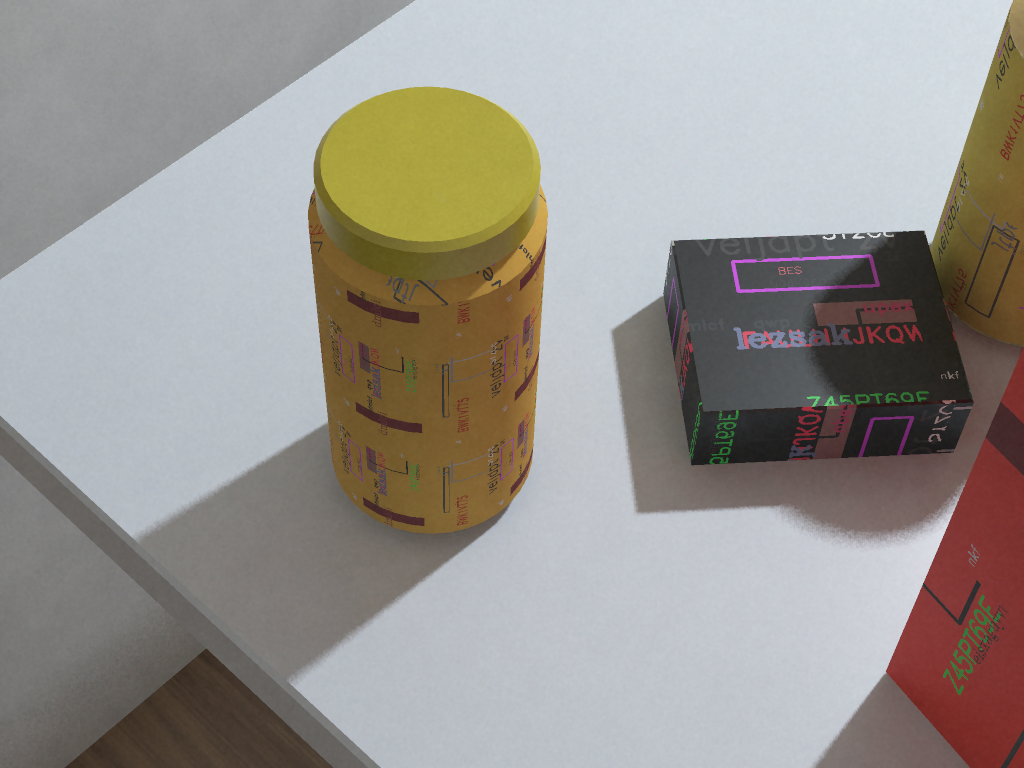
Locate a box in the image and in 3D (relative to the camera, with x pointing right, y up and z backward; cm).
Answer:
(813, 348), at (9.8, 1.2, -56.8)

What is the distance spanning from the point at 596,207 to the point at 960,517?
0.227 meters

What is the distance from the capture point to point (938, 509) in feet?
1.863

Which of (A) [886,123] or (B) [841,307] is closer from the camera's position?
(B) [841,307]

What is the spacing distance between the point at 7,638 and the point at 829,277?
66.7 centimetres

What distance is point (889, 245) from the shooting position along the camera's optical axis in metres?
0.595

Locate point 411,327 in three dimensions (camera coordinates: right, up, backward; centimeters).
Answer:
(-2.7, 1.5, -46.7)

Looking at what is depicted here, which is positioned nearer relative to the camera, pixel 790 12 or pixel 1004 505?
pixel 1004 505

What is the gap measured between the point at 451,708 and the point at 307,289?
0.169m

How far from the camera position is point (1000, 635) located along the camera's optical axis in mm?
467

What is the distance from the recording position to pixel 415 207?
45.3cm

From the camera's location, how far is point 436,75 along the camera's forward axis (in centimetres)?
68.2

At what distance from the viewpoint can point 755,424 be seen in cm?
55.8

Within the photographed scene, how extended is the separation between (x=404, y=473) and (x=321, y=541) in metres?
0.047

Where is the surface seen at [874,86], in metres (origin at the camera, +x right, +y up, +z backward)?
(0.142, 0.116, -0.685)

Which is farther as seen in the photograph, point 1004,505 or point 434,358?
point 434,358

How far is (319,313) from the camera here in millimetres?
497

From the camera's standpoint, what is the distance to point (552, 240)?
633mm
